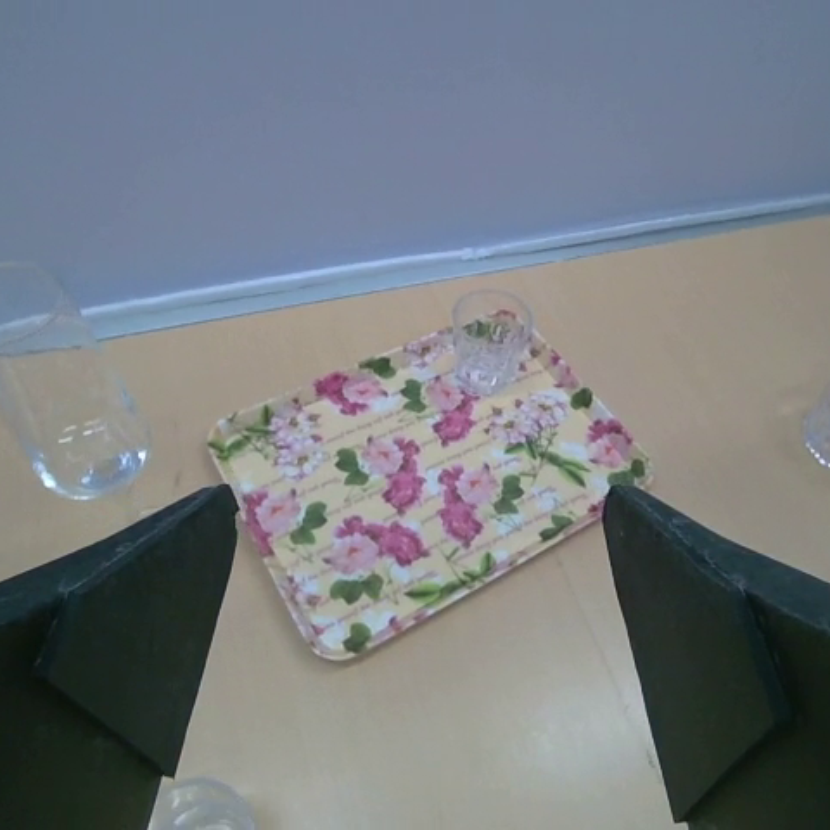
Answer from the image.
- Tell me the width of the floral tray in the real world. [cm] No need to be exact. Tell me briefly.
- For the floral tray, the width is 30 centimetres.
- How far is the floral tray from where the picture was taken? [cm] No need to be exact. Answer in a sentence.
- As far as I can tell, the floral tray is 51 centimetres from the camera.
